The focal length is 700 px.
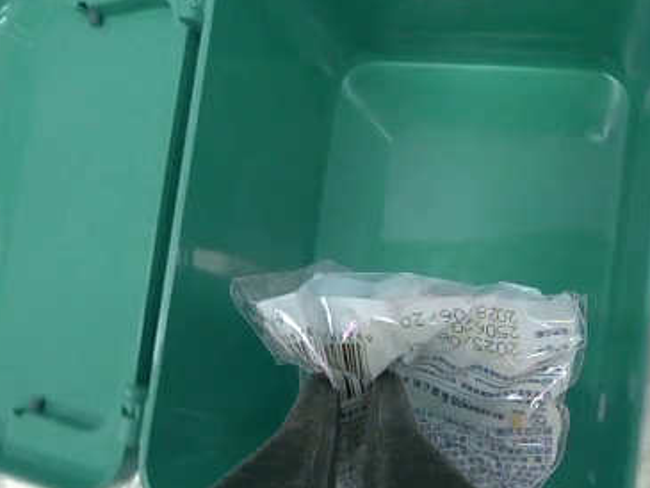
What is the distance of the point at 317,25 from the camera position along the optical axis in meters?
0.315

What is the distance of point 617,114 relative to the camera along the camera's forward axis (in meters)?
0.319

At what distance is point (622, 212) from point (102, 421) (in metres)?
0.238

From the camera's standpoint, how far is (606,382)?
0.293 metres

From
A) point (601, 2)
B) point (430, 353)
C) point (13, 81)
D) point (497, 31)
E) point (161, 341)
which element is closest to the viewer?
point (430, 353)

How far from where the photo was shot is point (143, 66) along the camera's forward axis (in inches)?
11.87

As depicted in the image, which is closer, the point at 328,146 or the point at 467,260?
the point at 467,260

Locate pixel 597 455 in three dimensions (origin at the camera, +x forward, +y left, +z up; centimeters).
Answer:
(29.2, -12.0, -9.3)

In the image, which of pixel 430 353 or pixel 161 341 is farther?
pixel 161 341

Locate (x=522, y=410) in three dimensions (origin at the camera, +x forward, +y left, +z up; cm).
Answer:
(14.6, -4.3, -3.6)

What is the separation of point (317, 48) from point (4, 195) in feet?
0.521

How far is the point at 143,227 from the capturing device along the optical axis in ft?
0.938

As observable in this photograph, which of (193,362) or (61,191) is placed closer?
(193,362)

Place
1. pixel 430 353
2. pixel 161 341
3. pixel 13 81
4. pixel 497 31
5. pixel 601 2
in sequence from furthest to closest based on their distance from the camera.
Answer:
1. pixel 13 81
2. pixel 497 31
3. pixel 601 2
4. pixel 161 341
5. pixel 430 353

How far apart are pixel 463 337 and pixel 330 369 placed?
1.13 inches

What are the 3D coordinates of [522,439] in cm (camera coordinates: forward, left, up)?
(14.7, -4.3, -4.3)

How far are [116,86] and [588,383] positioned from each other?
0.801 ft

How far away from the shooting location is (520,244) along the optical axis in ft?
1.064

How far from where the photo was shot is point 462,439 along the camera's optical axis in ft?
0.486

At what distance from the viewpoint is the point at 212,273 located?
0.263 m

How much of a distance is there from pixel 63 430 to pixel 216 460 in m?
0.061

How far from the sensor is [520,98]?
1.101 feet

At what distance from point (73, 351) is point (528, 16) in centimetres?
23.6
